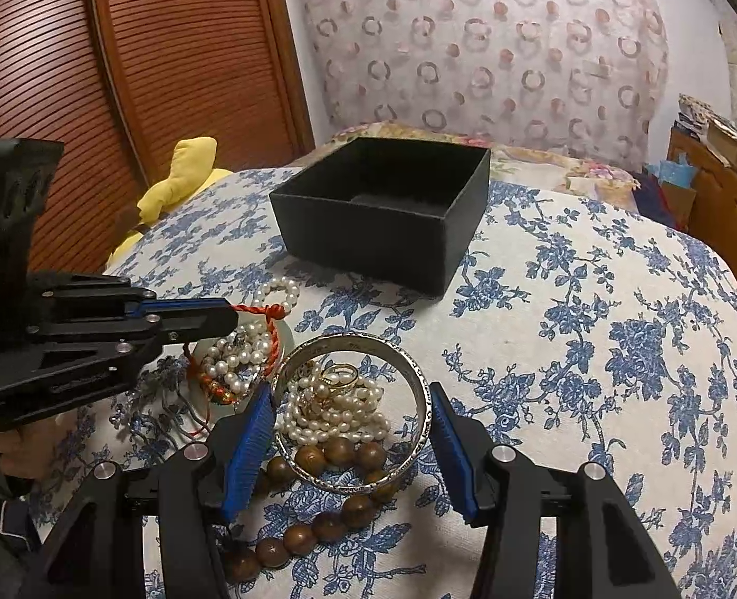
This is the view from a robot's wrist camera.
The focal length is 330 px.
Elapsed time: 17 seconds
Q1. Between the surface at 309,289 and the surface at 310,60, how far is it? In centimetres, please.
A1. About 232.6 centimeters.

Q2. Not the pixel distance, the real one: how far is the yellow plush toy at pixel 178,185 from the surface at 576,469? In centimetres, please.
A2. About 74.7 centimeters.

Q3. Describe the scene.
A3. A black gripper with blue pads holds a silvery bangle above a surface covered in blue-and-white floral cloth. Pearly strands, brown beads and a red cord lie nearby, with an empty-looking black box behind them. Brown louvered doors and a curtain with a circle pattern are in the background.

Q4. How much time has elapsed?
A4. 17 seconds

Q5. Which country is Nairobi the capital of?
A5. Nairobi is the capital of Kenya.

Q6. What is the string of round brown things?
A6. It is a bracelet or strand of brown beads.

Q7. What's the depth of the open black box at pixel 383,217 in this frame? In centimetres, please.
A7. About 17.8 centimeters.

Q8. Estimate the true distance between the surface at 399,136 and the open black box at pixel 383,217. In centimetres, please.
A8. About 127.5 centimeters.

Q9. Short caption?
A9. Gripper holding a bangle over jewelry

